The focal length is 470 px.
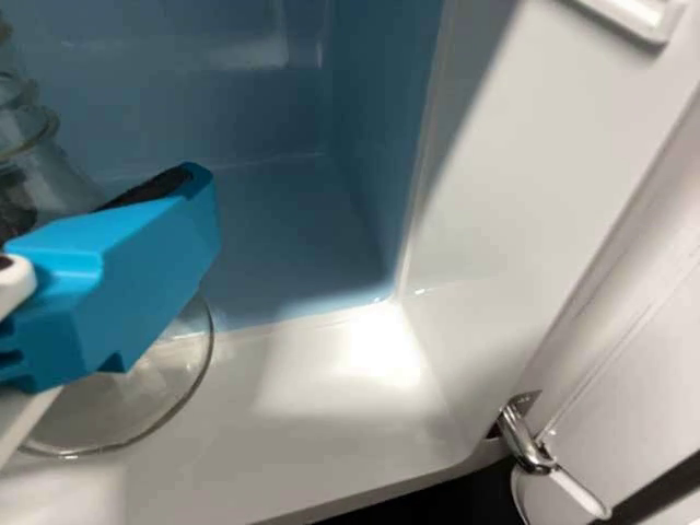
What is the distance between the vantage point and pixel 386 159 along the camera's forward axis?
0.226m

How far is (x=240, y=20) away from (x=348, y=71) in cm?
6.1

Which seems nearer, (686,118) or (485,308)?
(686,118)

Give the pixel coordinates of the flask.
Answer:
[121, 407]

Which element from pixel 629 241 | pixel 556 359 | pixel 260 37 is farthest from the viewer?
pixel 260 37

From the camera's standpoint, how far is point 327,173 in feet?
0.916

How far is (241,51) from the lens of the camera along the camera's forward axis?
10.19 inches

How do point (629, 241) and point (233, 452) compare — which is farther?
point (233, 452)

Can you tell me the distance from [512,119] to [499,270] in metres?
0.045

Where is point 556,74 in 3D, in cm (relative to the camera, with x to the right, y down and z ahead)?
(4.9, -4.4, 11.3)

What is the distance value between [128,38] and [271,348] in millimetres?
171

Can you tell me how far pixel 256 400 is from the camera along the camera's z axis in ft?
0.646

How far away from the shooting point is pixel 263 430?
7.47 inches

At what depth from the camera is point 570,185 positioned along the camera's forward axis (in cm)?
11.2

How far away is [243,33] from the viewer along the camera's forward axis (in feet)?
0.831

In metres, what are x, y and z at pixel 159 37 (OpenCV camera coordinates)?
(-0.095, -0.115, 0.244)

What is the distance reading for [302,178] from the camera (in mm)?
275

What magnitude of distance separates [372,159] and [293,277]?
7.2 cm
